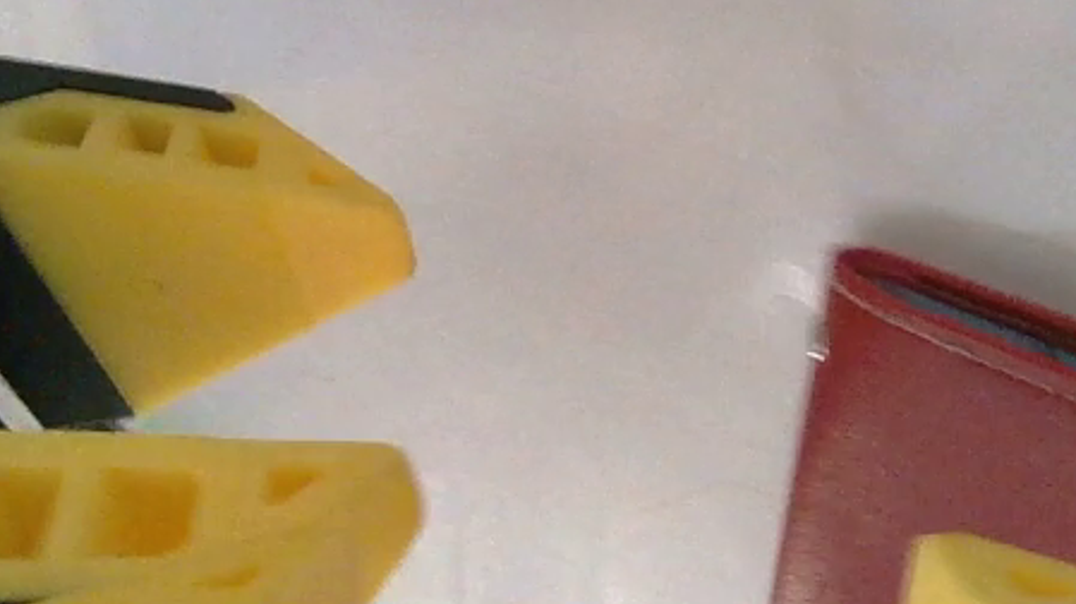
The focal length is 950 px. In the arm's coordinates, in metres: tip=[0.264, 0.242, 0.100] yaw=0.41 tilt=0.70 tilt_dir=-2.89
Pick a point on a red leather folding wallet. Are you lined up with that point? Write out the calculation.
Red leather folding wallet: pixel (971, 411)
Spot straight below the gripper: (930, 327)
Gap right in the picture ≈ 0.009 m
Gap up in the picture ≈ -0.012 m
Picture right, in the arm's axes = (cos(yaw), sin(yaw)) = (cos(0.41), sin(0.41)) = (0.917, 0.399)
Picture up, in the arm's axes = (-sin(yaw), cos(yaw)) = (-0.399, 0.917)
Move = gap right * picture right + gap up * picture up = 0.009 * (0.917, 0.399) + (-0.012) * (-0.399, 0.917) = (0.013, -0.007) m
Goal = tip + move = (0.264, 0.242) + (0.013, -0.007) = (0.277, 0.235) m
Length of the move = sqrt(0.013^2 + (-0.007)^2) = 0.015 m
Lined up (within 0.02 m)? 0.015 < 0.02, so yes
